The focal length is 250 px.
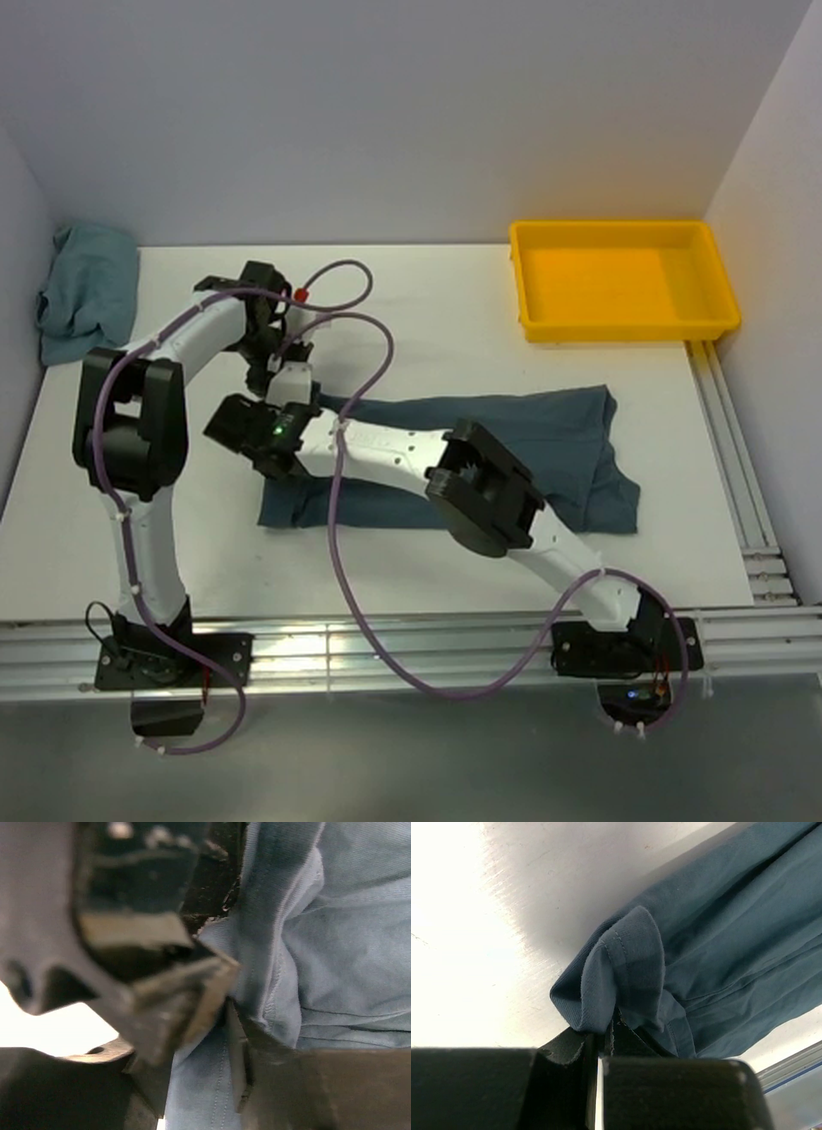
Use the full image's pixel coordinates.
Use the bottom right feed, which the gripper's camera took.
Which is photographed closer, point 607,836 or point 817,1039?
point 607,836

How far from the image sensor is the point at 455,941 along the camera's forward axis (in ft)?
0.44

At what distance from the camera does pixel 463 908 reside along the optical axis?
0.410ft

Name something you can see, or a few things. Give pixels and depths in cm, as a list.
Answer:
- tee (719, 938): 17.4 cm

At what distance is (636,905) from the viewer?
0.464 ft

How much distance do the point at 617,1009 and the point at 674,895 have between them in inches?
2.81

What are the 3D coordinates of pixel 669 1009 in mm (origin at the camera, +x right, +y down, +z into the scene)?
(40, 23, 185)

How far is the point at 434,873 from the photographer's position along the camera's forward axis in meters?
0.11

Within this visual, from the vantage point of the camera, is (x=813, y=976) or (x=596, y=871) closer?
(x=596, y=871)

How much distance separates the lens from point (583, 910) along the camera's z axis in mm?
142

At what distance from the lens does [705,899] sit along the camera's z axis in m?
0.15

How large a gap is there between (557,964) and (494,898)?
53 millimetres

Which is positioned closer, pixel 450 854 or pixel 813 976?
pixel 450 854

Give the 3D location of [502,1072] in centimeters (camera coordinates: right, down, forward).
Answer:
(-1.4, 1.2, 3.2)

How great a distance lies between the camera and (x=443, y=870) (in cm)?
11.3

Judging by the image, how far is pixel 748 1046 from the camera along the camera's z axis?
0.26m

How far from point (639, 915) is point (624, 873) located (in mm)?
33
